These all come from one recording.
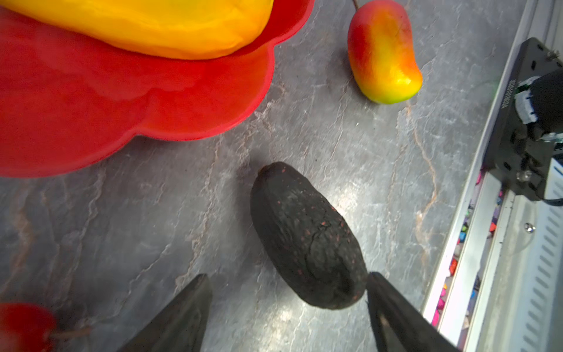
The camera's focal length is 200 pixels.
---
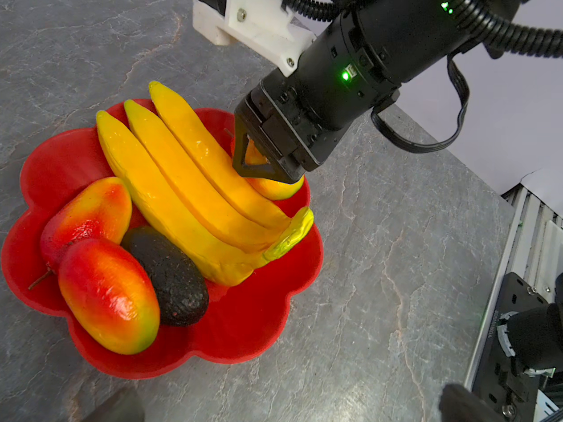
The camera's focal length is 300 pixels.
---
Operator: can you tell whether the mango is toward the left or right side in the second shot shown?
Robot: Left.
